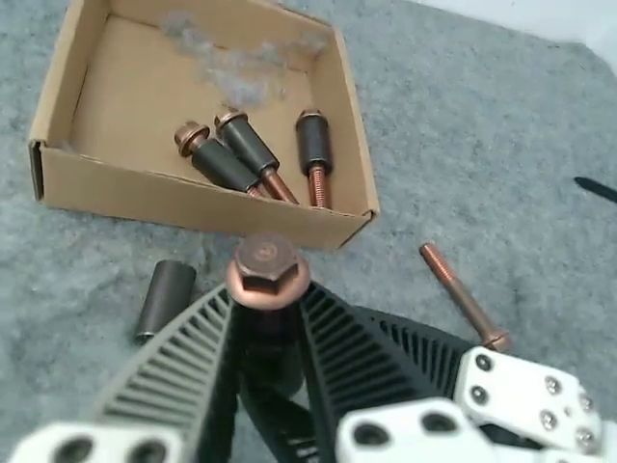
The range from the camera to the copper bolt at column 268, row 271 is 0.108 m.
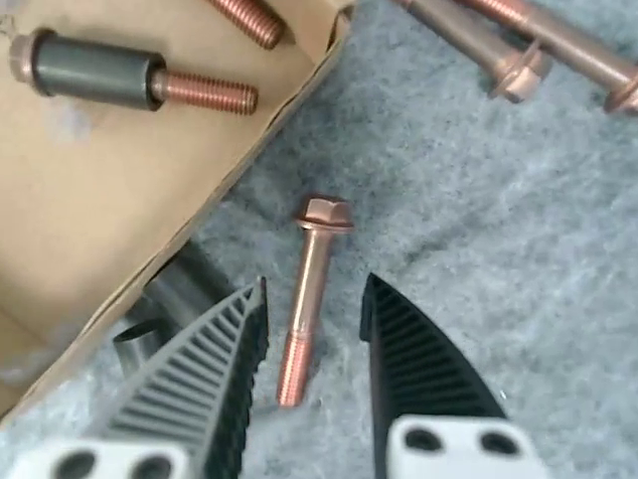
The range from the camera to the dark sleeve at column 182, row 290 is 0.146 m.
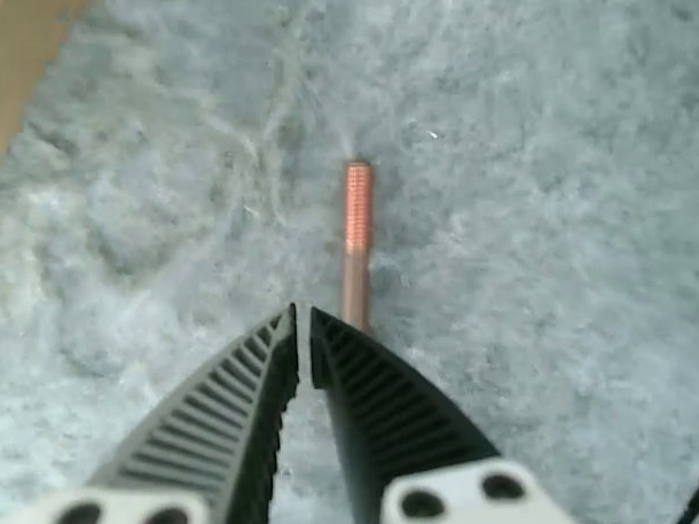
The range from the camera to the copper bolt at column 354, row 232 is 0.158 m.
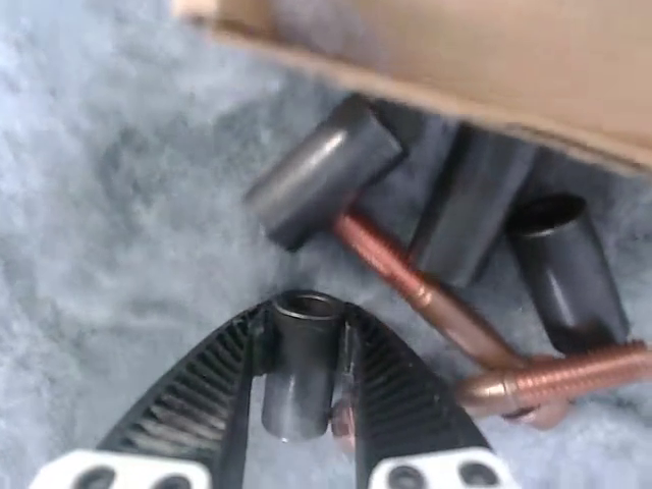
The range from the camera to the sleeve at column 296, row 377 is 0.119 m.
